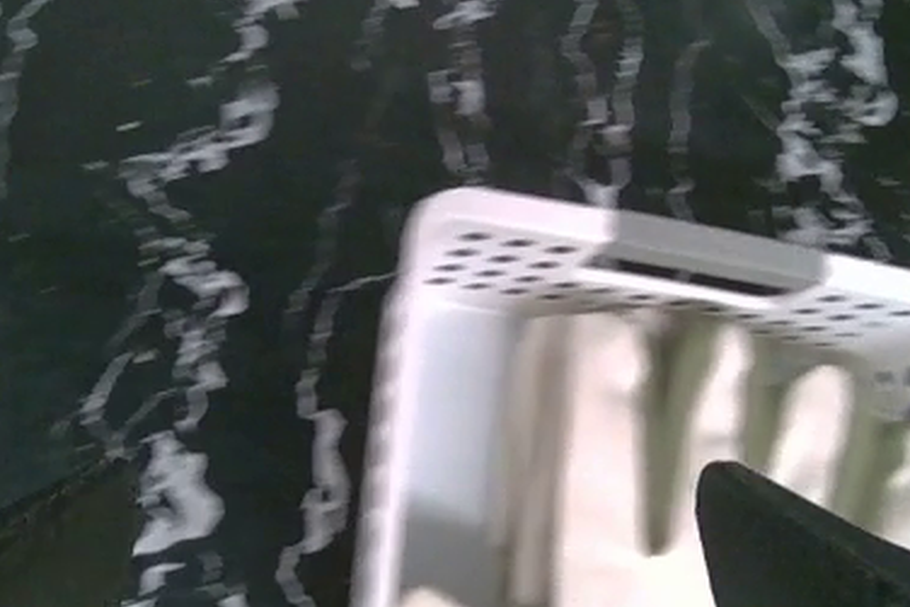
1. To get my fingers lined up with the basket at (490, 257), which way and how far do I move sideways? A rough figure will do. Don't use digits.
right by two centimetres
2. What is the remaining forward travel for the fingers to reach the basket? A rough figure will do. Don't use digits.
sixteen centimetres
